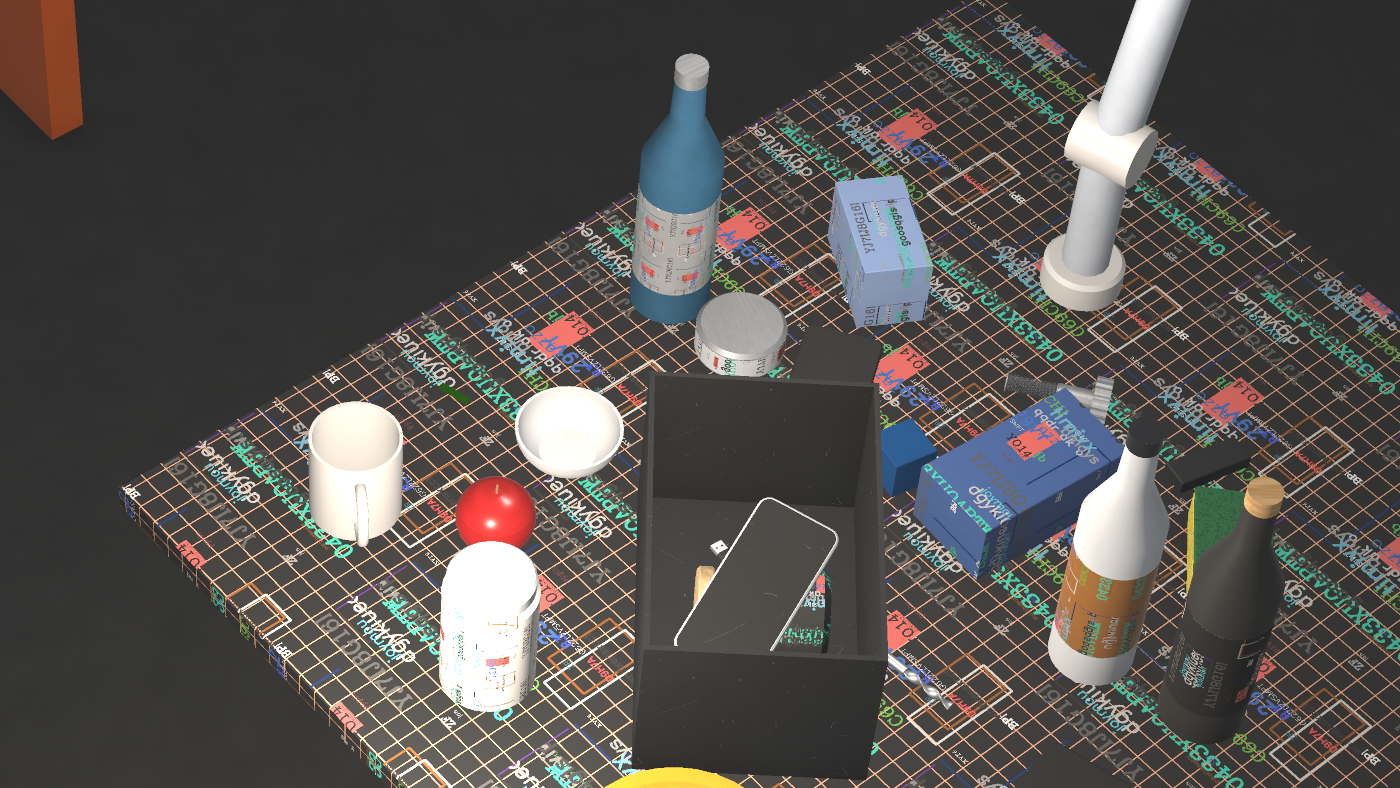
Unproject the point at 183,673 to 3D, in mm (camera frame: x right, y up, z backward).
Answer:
(-549, -297, -3943)

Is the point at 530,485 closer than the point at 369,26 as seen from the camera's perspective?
Yes

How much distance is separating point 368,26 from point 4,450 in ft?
2.604

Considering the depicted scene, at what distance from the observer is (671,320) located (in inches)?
136.79

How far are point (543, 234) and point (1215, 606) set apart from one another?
150.4cm

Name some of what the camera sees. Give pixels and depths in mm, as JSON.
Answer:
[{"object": "mug", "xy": [355, 471], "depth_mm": 3215}, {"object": "can", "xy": [740, 334], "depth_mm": 3429}]

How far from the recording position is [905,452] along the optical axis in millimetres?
3339

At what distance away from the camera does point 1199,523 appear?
3314 millimetres

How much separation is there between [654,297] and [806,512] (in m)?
0.267

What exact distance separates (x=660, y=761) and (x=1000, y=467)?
16.62 inches

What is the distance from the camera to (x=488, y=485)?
128.06 inches

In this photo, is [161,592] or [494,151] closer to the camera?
[161,592]

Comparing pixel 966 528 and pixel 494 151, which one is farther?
pixel 494 151

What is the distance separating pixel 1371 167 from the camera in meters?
4.571

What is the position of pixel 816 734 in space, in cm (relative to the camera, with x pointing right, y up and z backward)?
(9.8, -28.5, -310.6)

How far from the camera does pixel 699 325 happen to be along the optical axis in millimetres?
3435

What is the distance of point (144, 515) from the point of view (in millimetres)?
3289

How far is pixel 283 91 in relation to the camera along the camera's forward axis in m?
4.518
